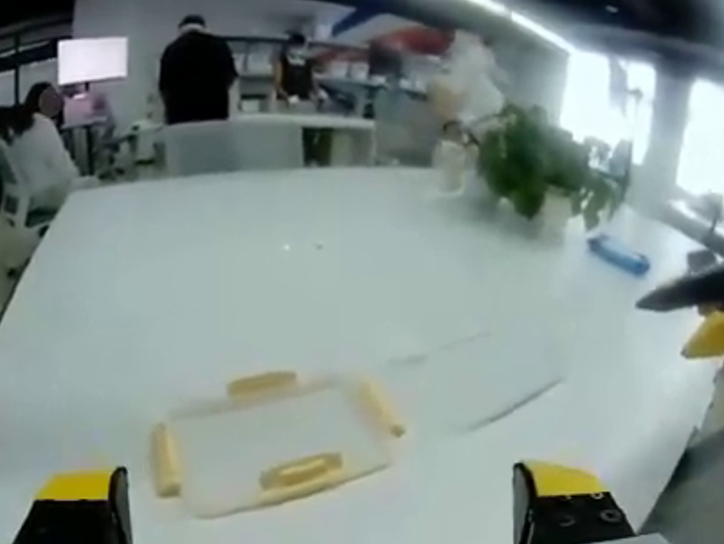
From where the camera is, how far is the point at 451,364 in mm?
401

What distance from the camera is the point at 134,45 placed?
10.953ft

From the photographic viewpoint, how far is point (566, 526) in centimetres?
6.5

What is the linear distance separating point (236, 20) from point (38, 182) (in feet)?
11.471

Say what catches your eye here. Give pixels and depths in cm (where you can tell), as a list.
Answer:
- white table [274, 290]: 49.3 cm
- clear plastic food container [269, 445]
- potted plant [539, 177]: 78.4 cm

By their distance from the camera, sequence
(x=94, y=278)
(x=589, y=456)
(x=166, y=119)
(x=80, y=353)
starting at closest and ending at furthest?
(x=589, y=456)
(x=80, y=353)
(x=94, y=278)
(x=166, y=119)

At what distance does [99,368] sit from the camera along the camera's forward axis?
0.312 metres

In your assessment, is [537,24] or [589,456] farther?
[537,24]

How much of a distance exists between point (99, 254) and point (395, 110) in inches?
173.91

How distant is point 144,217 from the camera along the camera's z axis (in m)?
0.692

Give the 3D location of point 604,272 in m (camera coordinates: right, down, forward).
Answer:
(0.535, -0.005, 0.719)

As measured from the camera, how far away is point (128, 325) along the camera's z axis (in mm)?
380

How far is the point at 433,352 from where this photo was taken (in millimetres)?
418

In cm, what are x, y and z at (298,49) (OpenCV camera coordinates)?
(-72.2, -278.2, 414.3)

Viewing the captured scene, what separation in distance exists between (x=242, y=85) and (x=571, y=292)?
4.735 meters

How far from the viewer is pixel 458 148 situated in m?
1.066

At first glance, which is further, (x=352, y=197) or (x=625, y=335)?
(x=352, y=197)

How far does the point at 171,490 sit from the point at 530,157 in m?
0.866
